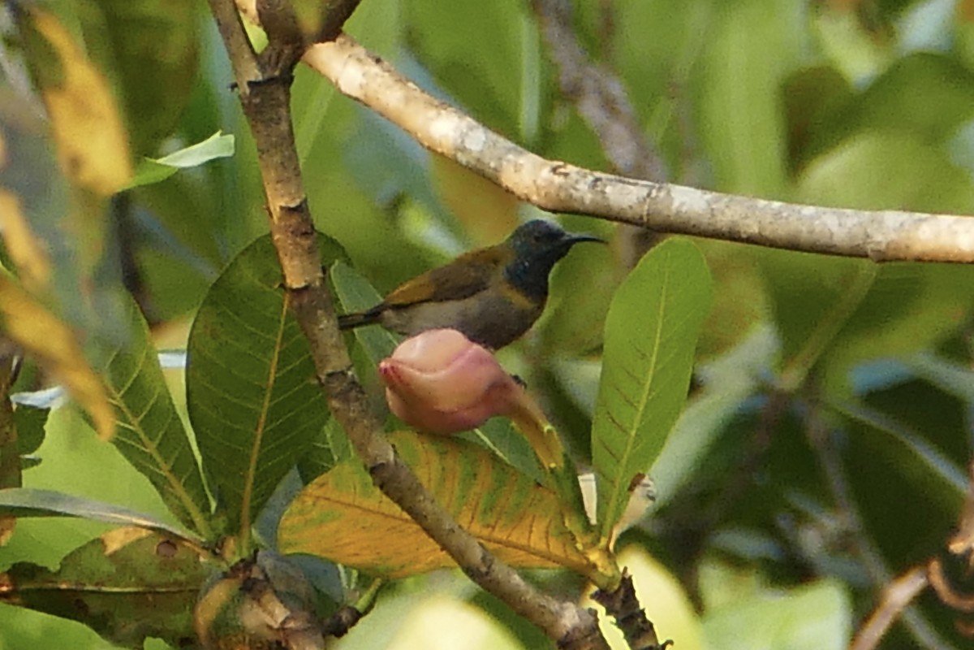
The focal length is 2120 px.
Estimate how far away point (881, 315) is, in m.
0.794
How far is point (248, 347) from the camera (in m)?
0.526
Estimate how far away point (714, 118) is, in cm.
86.9
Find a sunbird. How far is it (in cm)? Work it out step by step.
Pixel: (478, 289)
Opposite edges: (342, 328), (603, 243)
Apparent size = √((603 − 342)² + (328 − 243)²) = 274 px
Physical size ≈ 11.7 cm
Depth = focal length × physical size ÷ apparent size = 2120 × 11.7 ÷ 274 = 90.5 cm
